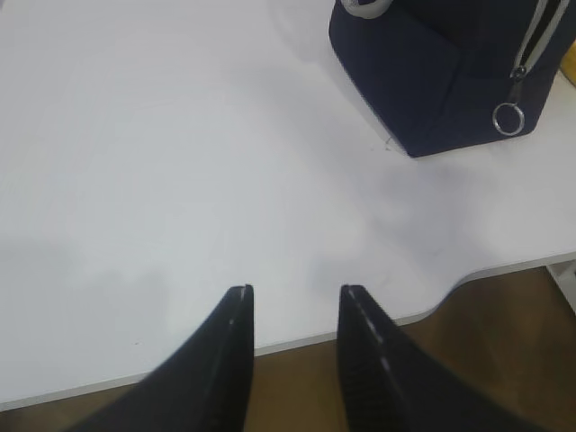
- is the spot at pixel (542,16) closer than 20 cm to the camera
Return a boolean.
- false
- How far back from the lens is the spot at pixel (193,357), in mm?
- about 81 mm
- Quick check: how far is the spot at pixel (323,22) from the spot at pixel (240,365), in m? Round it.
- about 0.60 m
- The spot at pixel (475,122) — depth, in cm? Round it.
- about 43 cm
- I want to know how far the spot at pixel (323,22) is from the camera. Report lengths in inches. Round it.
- about 24 in
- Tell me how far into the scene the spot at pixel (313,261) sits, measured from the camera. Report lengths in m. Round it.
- about 0.39 m
